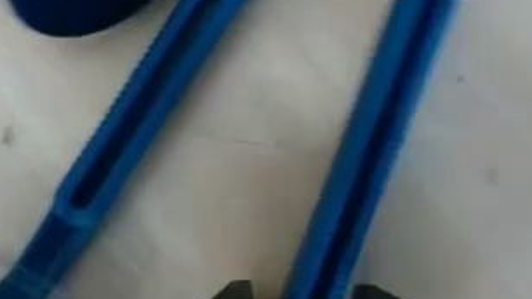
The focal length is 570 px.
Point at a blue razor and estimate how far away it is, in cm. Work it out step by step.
Pixel: (345, 188)
Opposite edges: (311, 219), (366, 239)
Size in the image = √((366 − 311)² + (239 − 219)²) = 59 px
Physical size ≈ 1.0 cm
Depth = focal length × physical size / size in the image = 570 × 1.0 / 59 = 9.7 cm
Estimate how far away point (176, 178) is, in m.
0.103
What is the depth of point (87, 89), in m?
0.104
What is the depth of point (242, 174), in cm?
10.2
